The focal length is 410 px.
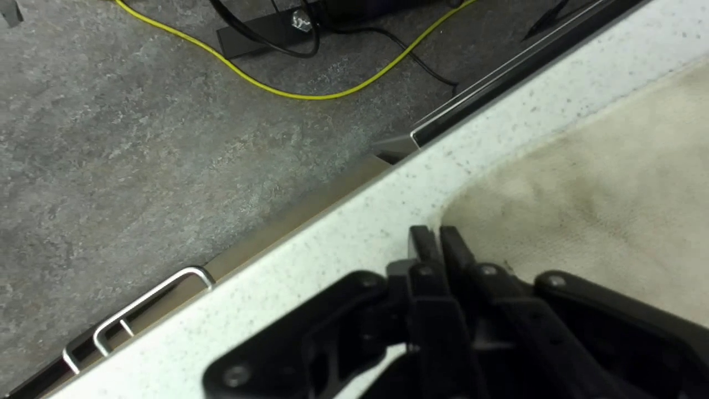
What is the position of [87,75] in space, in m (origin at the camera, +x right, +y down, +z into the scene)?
(-0.708, -0.327, 1.071)

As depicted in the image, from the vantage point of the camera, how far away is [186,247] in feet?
3.715

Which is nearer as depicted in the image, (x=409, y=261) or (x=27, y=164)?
(x=409, y=261)

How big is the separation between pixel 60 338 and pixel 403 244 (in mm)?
1377

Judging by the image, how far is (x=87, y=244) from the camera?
113.6 cm

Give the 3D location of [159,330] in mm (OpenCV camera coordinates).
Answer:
(-99, 66, 206)

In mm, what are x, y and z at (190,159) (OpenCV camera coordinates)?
(-446, -110, 1097)

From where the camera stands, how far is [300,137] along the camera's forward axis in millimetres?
1079

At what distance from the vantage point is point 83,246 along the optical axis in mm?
1137

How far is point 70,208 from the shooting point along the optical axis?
112.3 centimetres

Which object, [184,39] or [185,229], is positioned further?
[185,229]

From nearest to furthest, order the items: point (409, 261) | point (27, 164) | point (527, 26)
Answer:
point (409, 261), point (527, 26), point (27, 164)

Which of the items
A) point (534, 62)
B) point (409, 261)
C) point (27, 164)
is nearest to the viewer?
point (409, 261)

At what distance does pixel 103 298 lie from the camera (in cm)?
116.1

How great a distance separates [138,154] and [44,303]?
52.1cm

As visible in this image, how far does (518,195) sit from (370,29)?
946 mm

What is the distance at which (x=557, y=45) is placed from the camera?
0.234 m

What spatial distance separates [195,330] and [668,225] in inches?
9.21

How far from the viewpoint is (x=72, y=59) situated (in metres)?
1.065

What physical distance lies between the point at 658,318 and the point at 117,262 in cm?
129.0

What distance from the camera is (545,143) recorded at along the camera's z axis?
0.620 ft

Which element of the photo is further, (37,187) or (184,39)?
(37,187)

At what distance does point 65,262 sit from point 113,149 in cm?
35.7
